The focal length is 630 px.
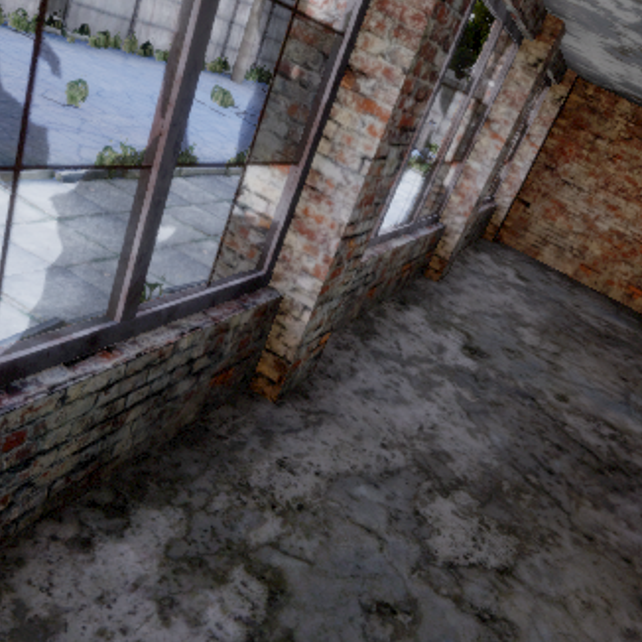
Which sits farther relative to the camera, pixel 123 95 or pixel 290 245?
pixel 123 95

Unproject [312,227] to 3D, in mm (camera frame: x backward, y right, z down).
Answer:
(-3735, -31, -519)

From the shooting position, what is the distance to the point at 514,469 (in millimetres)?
4457

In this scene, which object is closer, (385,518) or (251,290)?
(385,518)

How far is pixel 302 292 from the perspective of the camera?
3.86 m

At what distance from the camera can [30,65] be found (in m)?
15.5

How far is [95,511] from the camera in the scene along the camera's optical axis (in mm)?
2815

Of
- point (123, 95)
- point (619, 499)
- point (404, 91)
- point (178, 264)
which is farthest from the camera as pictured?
point (123, 95)

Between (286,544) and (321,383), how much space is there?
1.71 metres

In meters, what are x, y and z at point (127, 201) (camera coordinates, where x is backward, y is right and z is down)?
(-10.06, -2.83, -1.71)

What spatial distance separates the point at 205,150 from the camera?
48.9 ft

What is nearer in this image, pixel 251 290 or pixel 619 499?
pixel 251 290

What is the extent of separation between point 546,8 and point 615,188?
5.78 m

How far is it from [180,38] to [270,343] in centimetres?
205

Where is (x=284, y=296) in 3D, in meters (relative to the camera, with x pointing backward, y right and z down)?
(-3.91, -0.20, -0.13)

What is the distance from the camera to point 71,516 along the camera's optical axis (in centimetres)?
274

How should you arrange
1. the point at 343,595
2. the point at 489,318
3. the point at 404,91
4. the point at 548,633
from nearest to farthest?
1. the point at 343,595
2. the point at 548,633
3. the point at 404,91
4. the point at 489,318

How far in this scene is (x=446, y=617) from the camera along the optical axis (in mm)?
2905

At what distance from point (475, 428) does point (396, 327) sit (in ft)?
5.23

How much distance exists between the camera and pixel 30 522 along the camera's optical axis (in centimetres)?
259

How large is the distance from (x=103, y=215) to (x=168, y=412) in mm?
6624

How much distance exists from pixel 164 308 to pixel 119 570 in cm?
114

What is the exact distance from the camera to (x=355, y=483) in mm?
3636
